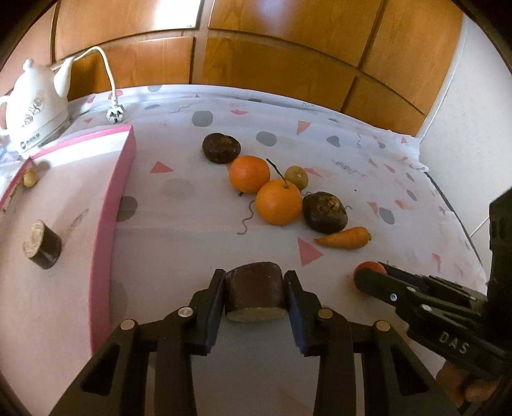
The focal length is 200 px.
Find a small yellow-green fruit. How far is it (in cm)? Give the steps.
Location: (296, 176)
Endpoints: (286, 169), (308, 183)
Apparent size = sqrt((308 - 286)**2 + (183 - 169)**2) = 26 px
True size ~ 2.7 cm
Depth = focal length * true size / apparent size = 200 * 2.7 / 26 = 20.8 cm
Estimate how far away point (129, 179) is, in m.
0.17
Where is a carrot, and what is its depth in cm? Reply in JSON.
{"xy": [344, 238], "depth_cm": 16.4}
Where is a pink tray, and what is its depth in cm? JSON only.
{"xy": [110, 204], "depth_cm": 11.7}
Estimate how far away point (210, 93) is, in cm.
33.3
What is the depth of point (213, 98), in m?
0.33
